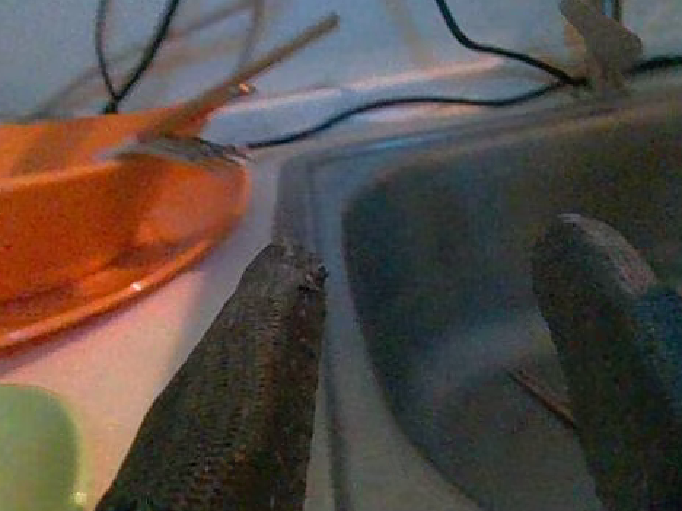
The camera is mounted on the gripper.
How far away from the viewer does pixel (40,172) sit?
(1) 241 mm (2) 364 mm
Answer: (2)
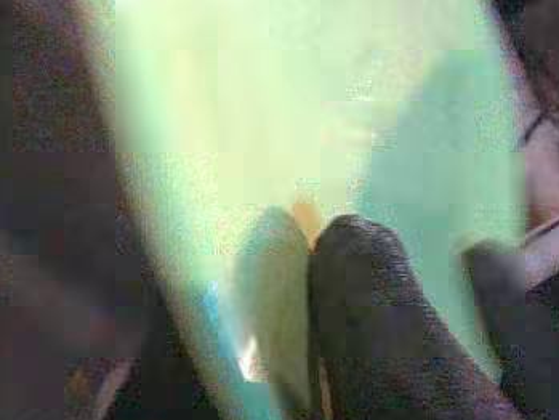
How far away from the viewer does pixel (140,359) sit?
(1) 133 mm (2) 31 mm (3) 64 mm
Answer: (3)
